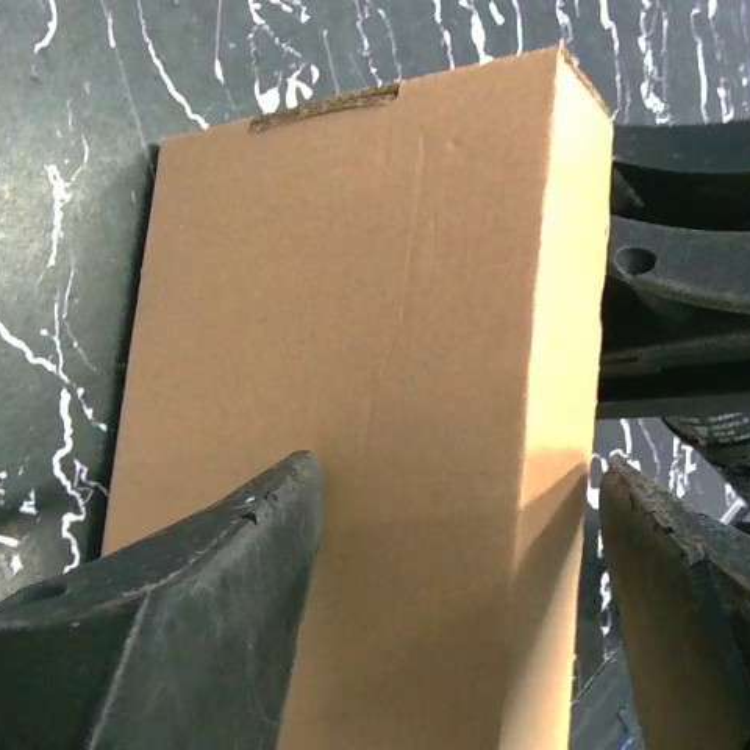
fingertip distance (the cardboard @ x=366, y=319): 3.7 centimetres.
